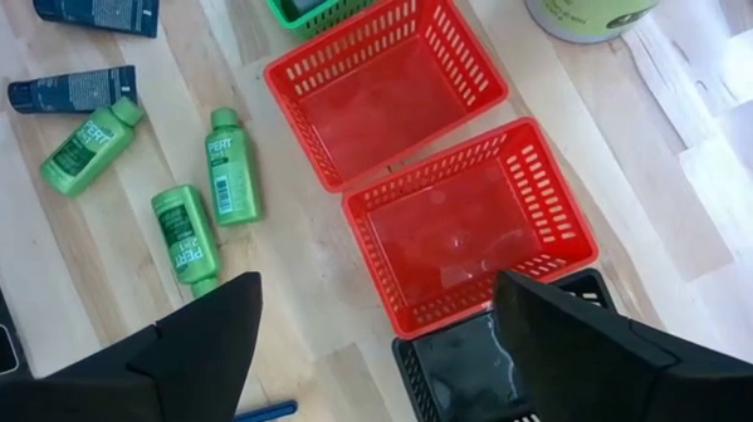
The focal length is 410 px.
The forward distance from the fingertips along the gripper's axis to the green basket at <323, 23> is 267 millimeters.
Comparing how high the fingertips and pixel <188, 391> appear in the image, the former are higher.
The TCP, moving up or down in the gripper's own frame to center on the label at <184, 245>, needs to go 78 millimeters down.
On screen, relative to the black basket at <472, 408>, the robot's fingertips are higher.
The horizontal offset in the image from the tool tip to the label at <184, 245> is 145 millimeters left.
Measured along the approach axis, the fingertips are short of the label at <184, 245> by 211 millimeters.
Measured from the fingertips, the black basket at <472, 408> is 270 millimeters away.
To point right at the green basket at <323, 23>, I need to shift 31 millimeters left and 92 millimeters up.
